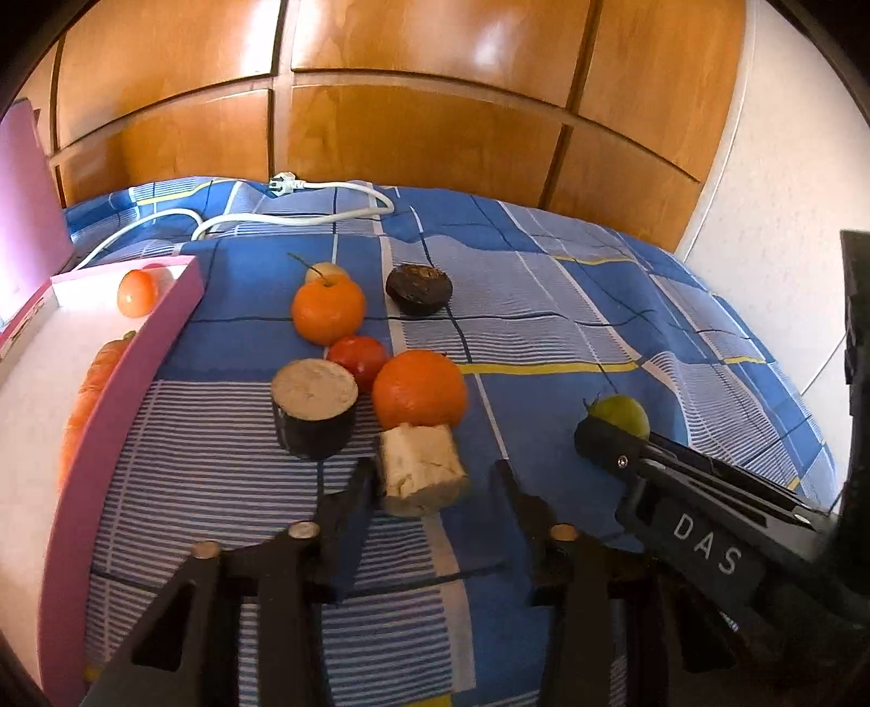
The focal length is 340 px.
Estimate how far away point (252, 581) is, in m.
0.061
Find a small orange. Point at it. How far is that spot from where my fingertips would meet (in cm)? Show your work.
Where the fingertips would meet: at (431, 466), depth ≈ 13.1 cm
Small orange: at (421, 389), depth ≈ 12.4 cm
Forward = object depth - fingertip depth = 12.4 - 13.1 = -0.7 cm
Right of the fingertips ≈ -0.4 cm
Down from the fingertips ≈ -3.1 cm
Distance = sqrt(forward^2 + right^2 + down^2) = sqrt((-0.7)^2 + (-0.4)^2 + (-3.1)^2) = 3.2 cm
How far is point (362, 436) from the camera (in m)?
0.140
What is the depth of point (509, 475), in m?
0.104
